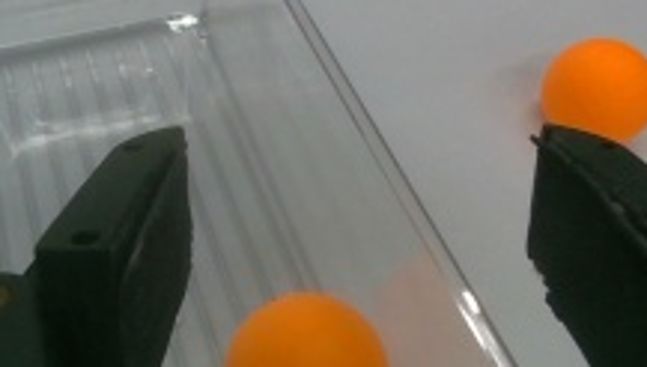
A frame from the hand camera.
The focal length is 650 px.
Question: What's the as-the-crow-flies distance from the spot at pixel (392, 267) to the spot at pixel (225, 177), in centimeters? Format: JSON
Answer: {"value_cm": 6.3}

Question: What's the as-the-crow-flies distance from the spot at pixel (302, 362) to the spot at pixel (126, 7), in centimeters? Format: JSON
Answer: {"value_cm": 16.2}

Question: What's the as-the-crow-flies distance from the spot at pixel (260, 344) to the spot at pixel (207, 73), in centimeters? Format: JSON
Answer: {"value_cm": 12.6}

Question: Looking at this photo, is the spot at pixel (126, 7) farther from the camera than the spot at pixel (302, 362)? Format: JSON
Answer: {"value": true}

